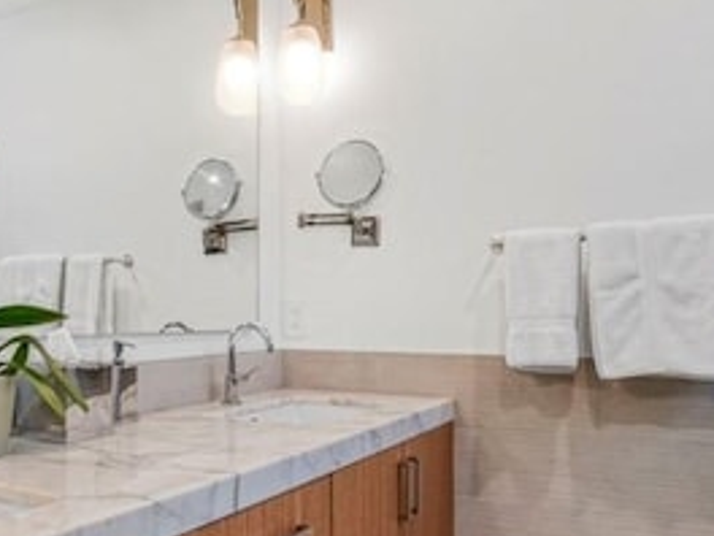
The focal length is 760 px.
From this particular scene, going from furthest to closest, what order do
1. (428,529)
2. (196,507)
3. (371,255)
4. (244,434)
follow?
(371,255) → (428,529) → (244,434) → (196,507)

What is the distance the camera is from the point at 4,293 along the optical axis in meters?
1.52

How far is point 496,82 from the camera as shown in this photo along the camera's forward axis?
222cm

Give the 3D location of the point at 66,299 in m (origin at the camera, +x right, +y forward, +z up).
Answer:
(-0.70, 1.72, -0.07)

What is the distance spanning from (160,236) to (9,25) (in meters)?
0.70

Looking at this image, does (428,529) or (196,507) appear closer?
(196,507)

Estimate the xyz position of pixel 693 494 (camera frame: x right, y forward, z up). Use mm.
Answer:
(752, 1965, -534)

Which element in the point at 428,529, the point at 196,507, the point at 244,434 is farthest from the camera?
the point at 428,529

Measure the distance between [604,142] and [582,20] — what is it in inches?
12.7

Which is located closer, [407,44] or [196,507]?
[196,507]

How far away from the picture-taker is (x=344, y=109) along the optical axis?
2.38 meters

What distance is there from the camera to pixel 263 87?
95.4 inches

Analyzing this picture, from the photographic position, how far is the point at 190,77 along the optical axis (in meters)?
2.20

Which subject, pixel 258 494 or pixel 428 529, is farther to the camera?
pixel 428 529

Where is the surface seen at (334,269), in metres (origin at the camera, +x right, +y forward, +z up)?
(-0.09, 2.37, -0.01)

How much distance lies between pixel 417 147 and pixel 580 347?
2.29 ft

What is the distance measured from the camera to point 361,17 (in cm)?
239

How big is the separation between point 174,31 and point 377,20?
1.99 ft

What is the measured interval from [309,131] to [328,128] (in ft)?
0.21

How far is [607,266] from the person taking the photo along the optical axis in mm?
1960

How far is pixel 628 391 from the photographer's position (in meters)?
2.03

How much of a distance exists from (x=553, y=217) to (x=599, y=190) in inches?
4.7

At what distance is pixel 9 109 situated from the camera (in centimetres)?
155
